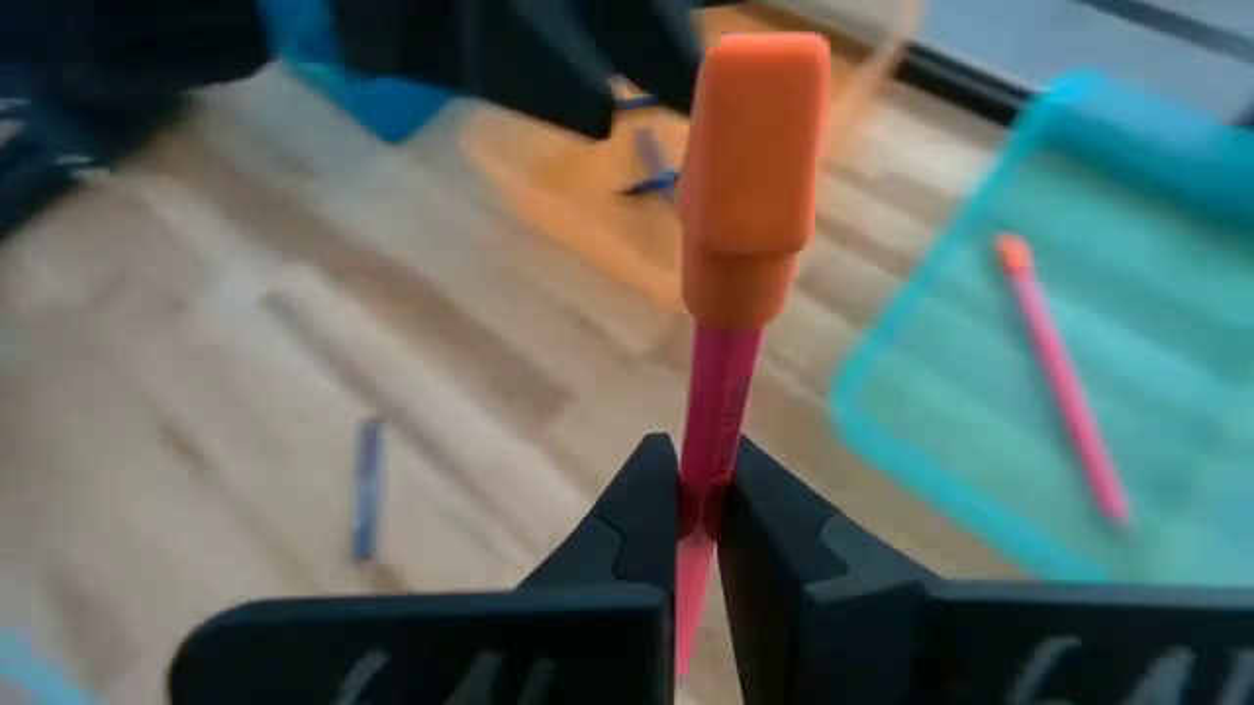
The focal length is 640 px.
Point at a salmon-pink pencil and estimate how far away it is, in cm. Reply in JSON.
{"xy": [1012, 247], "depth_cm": 39.0}
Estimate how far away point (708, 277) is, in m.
0.070
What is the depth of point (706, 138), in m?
0.062
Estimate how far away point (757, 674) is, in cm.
7.2
